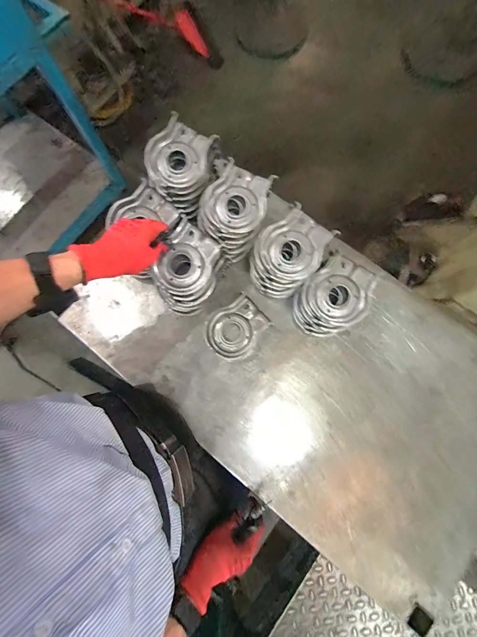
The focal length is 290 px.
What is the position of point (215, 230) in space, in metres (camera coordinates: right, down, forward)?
(-0.042, -0.159, 0.519)

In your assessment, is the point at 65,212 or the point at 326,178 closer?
the point at 65,212

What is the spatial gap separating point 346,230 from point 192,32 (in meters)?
1.45

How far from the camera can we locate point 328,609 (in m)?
0.84

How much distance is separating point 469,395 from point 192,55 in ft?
7.17

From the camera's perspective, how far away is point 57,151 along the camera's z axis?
1.30 metres

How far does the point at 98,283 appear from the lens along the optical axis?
601mm

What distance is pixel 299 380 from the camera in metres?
0.56

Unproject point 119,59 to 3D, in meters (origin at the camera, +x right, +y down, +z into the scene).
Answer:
(-0.597, -1.298, 1.444)

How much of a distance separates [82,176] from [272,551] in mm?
1721

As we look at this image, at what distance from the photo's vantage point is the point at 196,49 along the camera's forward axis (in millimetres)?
1691

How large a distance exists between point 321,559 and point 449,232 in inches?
47.82

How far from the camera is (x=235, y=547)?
0.44 metres

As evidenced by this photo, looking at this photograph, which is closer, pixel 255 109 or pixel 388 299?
pixel 388 299

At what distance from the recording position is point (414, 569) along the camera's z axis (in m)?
0.48

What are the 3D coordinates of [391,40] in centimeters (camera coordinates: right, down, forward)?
(86.6, -157.3, 163.0)

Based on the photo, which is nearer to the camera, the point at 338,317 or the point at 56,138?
the point at 338,317

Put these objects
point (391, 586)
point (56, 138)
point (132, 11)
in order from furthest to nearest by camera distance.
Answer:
1. point (132, 11)
2. point (56, 138)
3. point (391, 586)

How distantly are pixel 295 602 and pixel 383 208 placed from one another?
1.74 m

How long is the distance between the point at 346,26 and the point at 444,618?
2740 mm

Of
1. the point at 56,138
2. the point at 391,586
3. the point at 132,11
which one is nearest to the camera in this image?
the point at 391,586

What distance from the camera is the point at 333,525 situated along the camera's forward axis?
20.16 inches

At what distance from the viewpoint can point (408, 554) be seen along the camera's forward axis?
1.604 ft
